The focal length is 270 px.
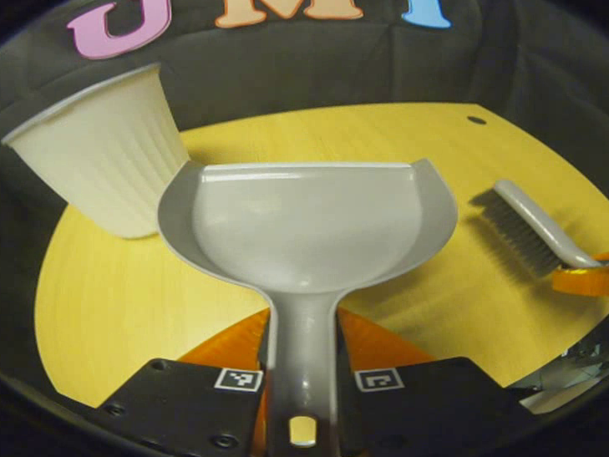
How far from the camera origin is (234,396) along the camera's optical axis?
0.06 m

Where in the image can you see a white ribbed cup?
[99,151]

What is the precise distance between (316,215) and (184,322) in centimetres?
15.6

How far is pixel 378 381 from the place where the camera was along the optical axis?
6.4cm

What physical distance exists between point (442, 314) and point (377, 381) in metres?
0.16

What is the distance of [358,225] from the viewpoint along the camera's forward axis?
0.17 metres

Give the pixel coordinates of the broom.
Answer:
[530, 226]

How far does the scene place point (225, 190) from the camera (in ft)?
0.62

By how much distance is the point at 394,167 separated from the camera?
19.1 cm

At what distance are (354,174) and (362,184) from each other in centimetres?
1.1

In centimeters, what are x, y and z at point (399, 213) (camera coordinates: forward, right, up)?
(17.3, 6.5, 1.1)

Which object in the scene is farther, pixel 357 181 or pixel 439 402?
pixel 357 181

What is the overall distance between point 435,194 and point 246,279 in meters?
0.14

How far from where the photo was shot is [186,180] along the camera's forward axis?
183 mm

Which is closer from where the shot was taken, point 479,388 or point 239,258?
point 479,388

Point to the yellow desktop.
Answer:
[124,314]

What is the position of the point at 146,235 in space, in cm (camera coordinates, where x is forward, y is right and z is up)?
(27.5, -18.5, -1.1)

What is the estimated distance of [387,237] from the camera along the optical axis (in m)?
0.16

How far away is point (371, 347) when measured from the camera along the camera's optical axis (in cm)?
9.0

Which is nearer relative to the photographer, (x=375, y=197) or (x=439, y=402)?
(x=439, y=402)

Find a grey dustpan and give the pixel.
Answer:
(308, 226)
